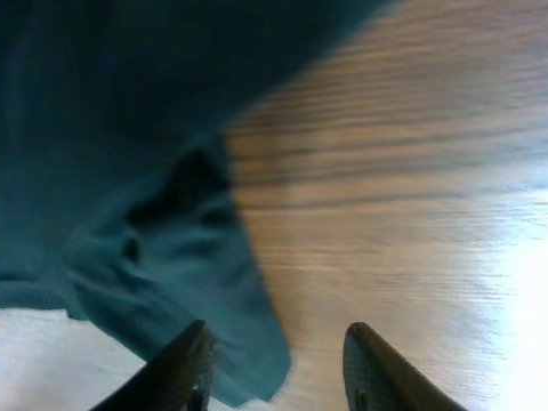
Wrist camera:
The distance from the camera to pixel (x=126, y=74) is 5 inches.
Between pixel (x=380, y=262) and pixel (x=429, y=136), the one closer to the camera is pixel (x=429, y=136).
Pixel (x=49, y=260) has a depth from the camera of 8 inches.
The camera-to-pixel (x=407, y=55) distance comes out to 4 inches.
